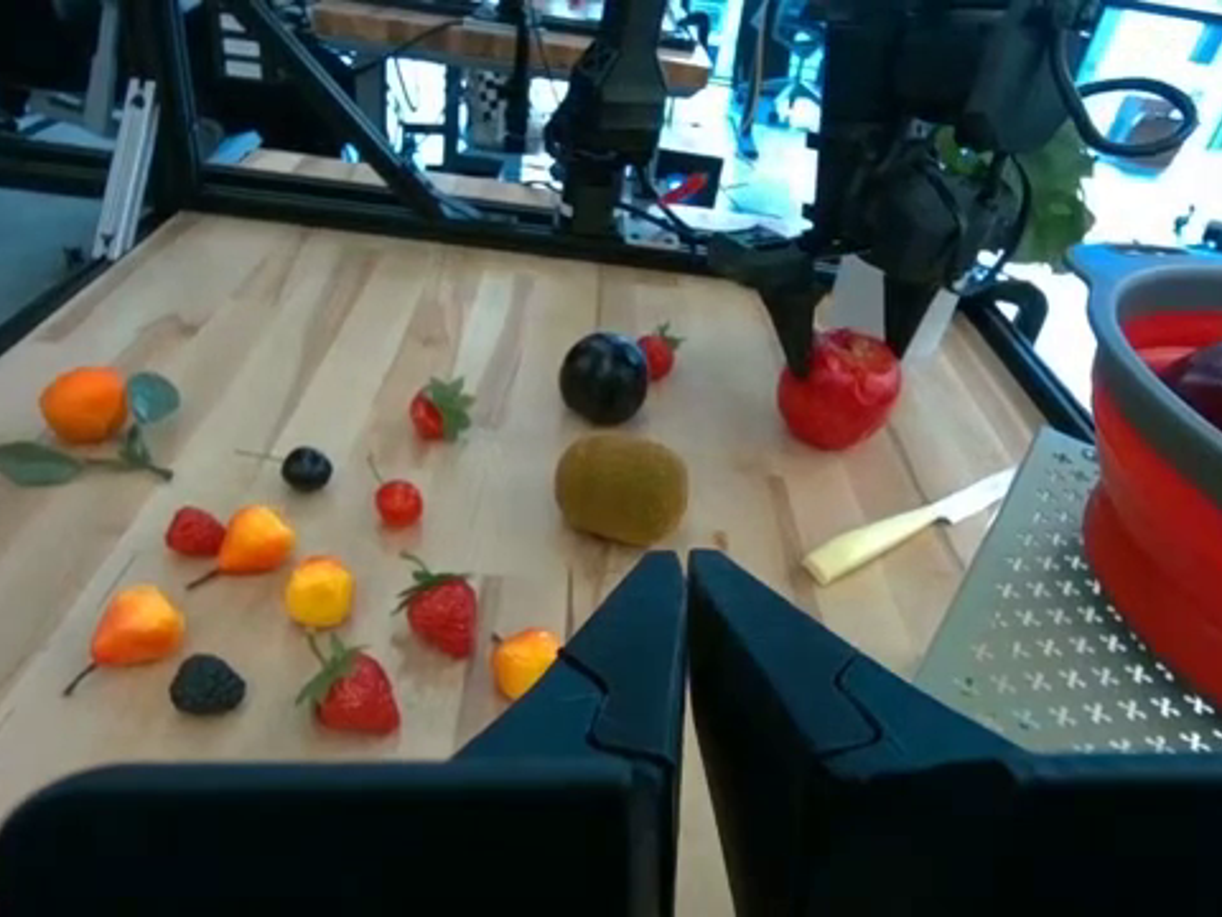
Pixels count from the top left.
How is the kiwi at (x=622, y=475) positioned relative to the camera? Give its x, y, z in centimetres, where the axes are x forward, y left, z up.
43.2, -0.1, -1.2
